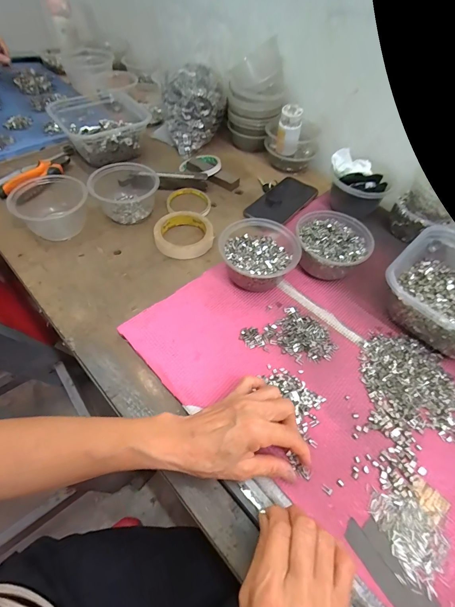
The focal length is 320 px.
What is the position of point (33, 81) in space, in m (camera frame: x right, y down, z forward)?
(-0.525, -0.599, 0.855)

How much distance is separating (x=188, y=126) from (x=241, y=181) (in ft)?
0.570

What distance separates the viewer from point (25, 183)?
1.828 ft

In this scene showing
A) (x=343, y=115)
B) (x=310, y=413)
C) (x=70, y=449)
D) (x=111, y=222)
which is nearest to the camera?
(x=70, y=449)

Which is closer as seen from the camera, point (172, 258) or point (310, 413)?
point (310, 413)

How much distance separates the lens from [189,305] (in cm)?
45.0

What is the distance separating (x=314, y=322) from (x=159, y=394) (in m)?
0.229

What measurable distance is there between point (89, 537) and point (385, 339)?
1.677 ft

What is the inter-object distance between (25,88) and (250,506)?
1074mm

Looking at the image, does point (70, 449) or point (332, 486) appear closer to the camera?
point (70, 449)

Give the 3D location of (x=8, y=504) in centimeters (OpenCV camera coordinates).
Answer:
(-62.4, 57.2, 90.1)

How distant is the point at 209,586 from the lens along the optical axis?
44.8cm

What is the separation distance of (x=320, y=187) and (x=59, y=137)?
1.944ft

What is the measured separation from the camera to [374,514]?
31.5cm

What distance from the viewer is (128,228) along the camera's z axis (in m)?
0.554

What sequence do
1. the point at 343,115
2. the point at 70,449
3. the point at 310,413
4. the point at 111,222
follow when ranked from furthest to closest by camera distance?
the point at 343,115, the point at 111,222, the point at 310,413, the point at 70,449

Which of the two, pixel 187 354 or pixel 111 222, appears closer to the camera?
pixel 187 354

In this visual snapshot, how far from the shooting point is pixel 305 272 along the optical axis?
1.622 ft

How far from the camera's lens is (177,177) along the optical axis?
24.14 inches

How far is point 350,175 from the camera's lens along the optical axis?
56.1 centimetres

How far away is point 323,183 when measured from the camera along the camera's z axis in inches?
27.35

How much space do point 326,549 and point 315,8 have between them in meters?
0.817

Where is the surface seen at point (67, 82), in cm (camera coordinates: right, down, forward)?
(-44.5, -61.7, 88.3)
